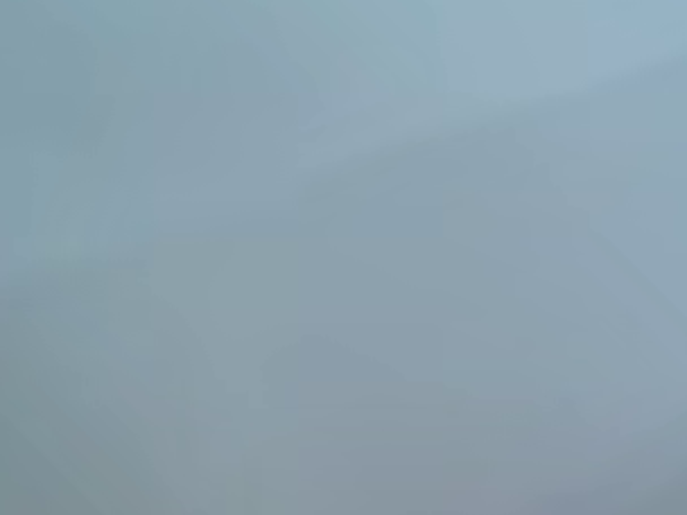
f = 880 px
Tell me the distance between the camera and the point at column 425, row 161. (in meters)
0.315
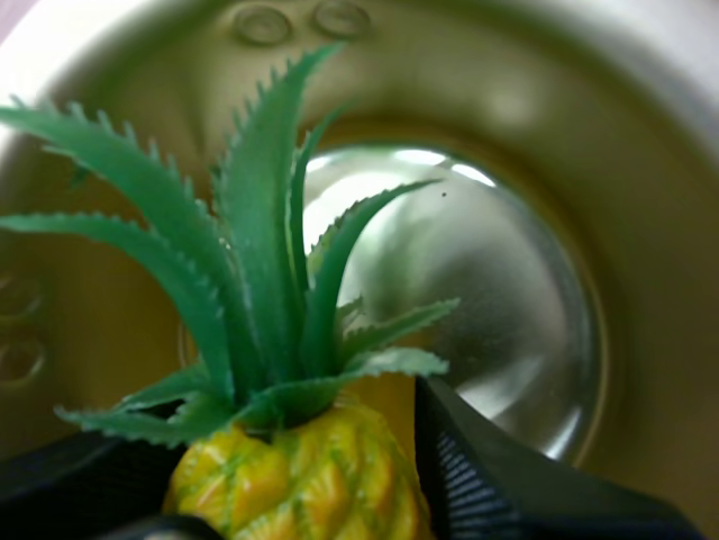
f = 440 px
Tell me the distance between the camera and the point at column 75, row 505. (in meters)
0.069
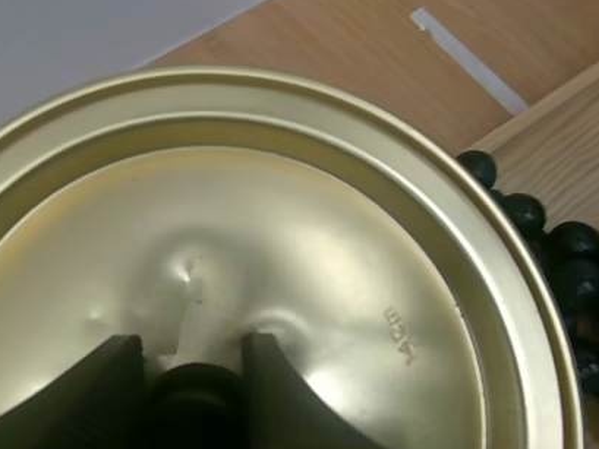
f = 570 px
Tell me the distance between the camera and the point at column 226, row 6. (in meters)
0.325
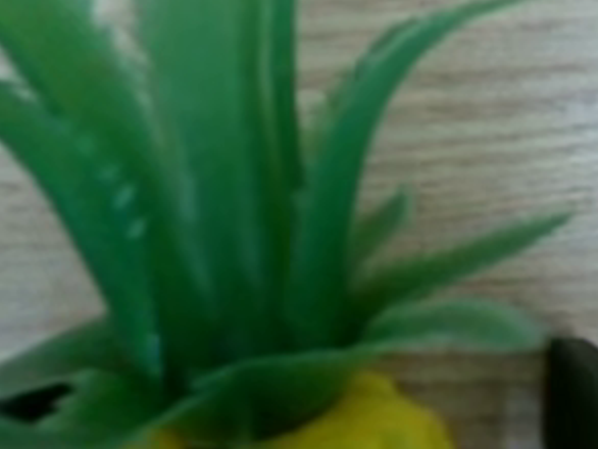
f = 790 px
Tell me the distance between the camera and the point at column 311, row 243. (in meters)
0.094
